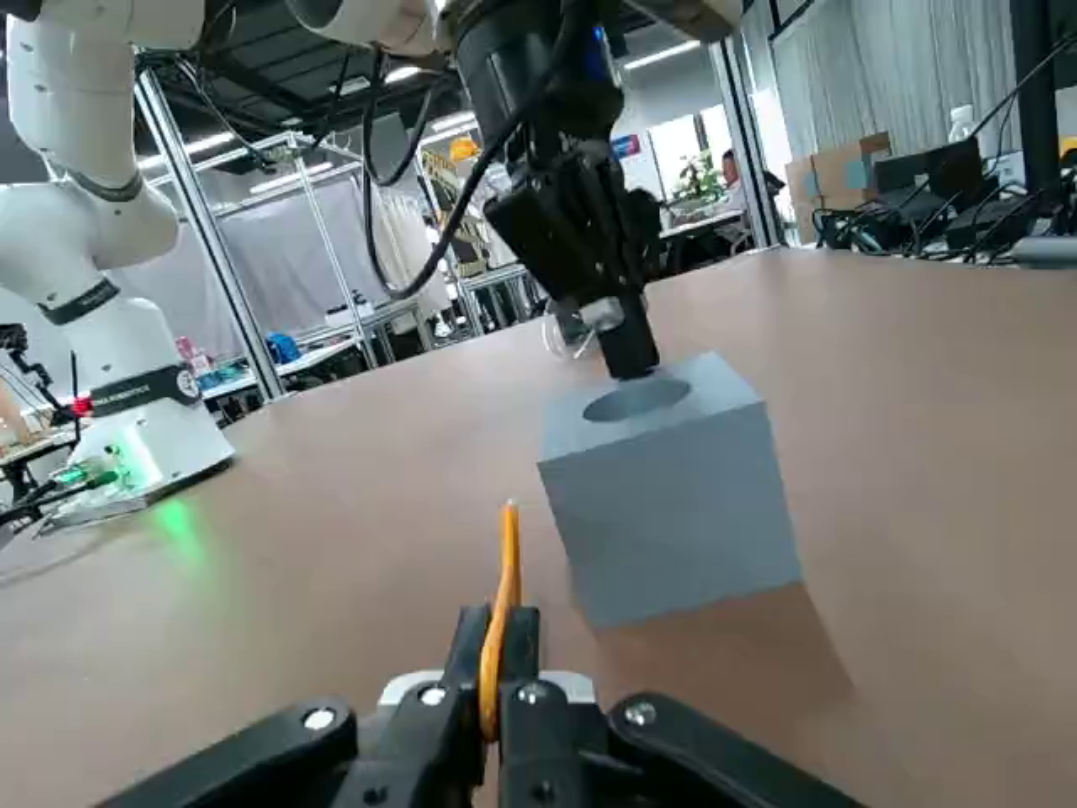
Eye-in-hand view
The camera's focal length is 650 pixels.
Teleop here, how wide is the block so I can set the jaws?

About 0.087 metres.

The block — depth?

About 0.248 metres.

